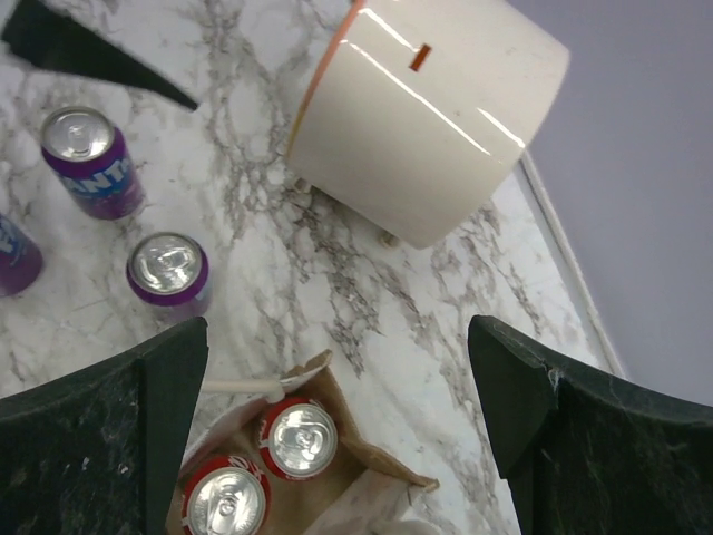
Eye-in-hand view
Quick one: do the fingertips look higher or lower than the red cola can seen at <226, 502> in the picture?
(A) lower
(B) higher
(B) higher
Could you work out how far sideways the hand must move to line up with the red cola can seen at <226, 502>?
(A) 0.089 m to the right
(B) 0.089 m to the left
(B) 0.089 m to the left
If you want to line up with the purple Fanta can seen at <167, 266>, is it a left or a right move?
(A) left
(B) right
(A) left
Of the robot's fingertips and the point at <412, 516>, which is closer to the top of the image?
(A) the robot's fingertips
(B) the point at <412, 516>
(A) the robot's fingertips
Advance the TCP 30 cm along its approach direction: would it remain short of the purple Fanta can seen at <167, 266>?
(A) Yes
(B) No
(B) No
